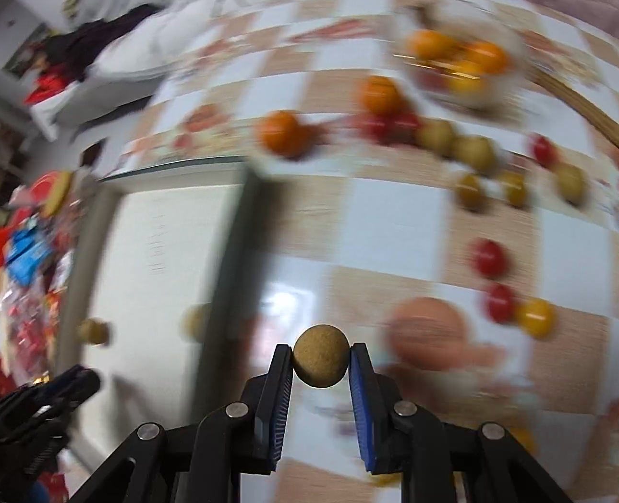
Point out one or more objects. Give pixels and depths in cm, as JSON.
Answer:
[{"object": "brown fruit", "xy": [321, 356], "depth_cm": 10.4}]

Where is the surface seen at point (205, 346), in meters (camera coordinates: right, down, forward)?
(-0.063, 0.056, 0.164)

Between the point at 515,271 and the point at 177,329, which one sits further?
the point at 177,329

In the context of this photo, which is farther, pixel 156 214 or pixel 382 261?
pixel 156 214

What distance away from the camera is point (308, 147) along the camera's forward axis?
0.729ft

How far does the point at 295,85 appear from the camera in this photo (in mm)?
254

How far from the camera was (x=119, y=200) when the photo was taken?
0.284m

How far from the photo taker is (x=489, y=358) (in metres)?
0.136

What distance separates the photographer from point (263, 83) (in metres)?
0.271

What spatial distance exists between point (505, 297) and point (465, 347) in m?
0.037

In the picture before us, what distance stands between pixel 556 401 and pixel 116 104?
6.734 ft

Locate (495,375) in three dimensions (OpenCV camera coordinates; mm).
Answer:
(105, 68, 131)

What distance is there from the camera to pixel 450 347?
146mm

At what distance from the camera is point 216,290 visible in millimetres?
173

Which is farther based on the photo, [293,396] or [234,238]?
[234,238]

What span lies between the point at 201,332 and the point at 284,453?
0.304 feet

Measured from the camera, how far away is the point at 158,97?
35.0 centimetres

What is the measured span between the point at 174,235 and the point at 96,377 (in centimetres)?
13.8
